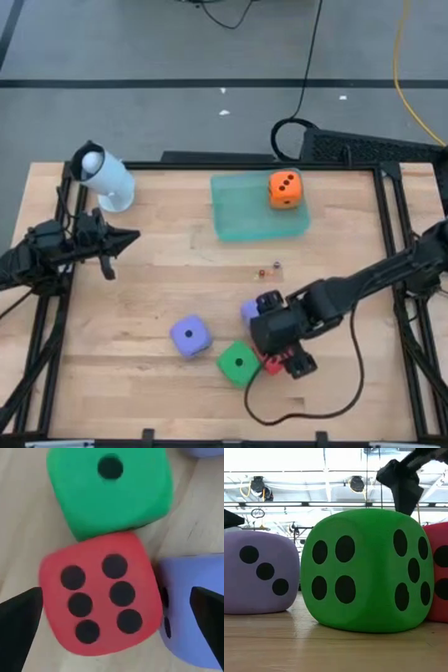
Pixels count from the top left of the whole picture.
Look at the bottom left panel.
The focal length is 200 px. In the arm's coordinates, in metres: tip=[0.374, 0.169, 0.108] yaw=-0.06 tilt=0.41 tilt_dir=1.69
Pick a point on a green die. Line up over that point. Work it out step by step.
Green die: pixel (108, 488)
Spot straight below the gripper: (115, 591)
Gap right in the image ≈ -0.005 m
Gap up in the image ≈ 0.067 m
Image right, in the arm's axes = (cos(yaw), sin(yaw)) = (cos(-0.06), sin(-0.06)) = (0.998, -0.060)
Image up, in the arm's axes = (-sin(yaw), cos(yaw)) = (0.060, 0.998)
Move = gap right × image right + gap up × image up = -0.005 × (0.998, -0.060) + 0.067 × (0.060, 0.998) = (-0.001, 0.067) m
New position = tip + move = (0.374, 0.169) + (-0.001, 0.067) = (0.373, 0.236) m
Distance to move = √((-0.001)² + 0.067²) = 0.067 m
Lined up before the move (within 0.02 m)? 0.067 ≥ 0.02, so no
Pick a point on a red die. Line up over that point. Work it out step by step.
Red die: pixel (99, 594)
Spot straight below the gripper: (115, 591)
Gap right in the image ≈ -0.011 m
Gap up in the image ≈ -0.002 m
Image right, in the arm's axes = (cos(yaw), sin(yaw)) = (cos(-0.06), sin(-0.06)) = (0.998, -0.060)
Image up, in the arm's axes = (-sin(yaw), cos(yaw)) = (0.060, 0.998)
Move = gap right × image right + gap up × image up = -0.011 × (0.998, -0.060) + (-0.002) × (0.060, 0.998) = (-0.011, -0.001) m
New position = tip + move = (0.374, 0.169) + (-0.011, -0.001) = (0.363, 0.168) m
Distance to move = √((-0.011)² + (-0.001)²) = 0.011 m
Lined up before the move (within 0.02 m)? 0.011 < 0.02, so yes
